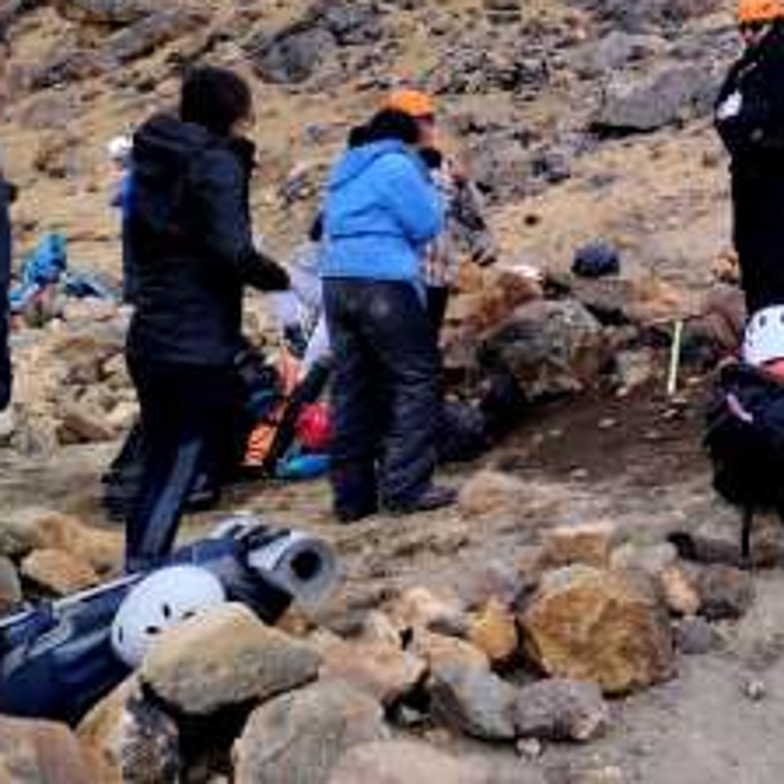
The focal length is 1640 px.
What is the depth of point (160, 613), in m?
3.94
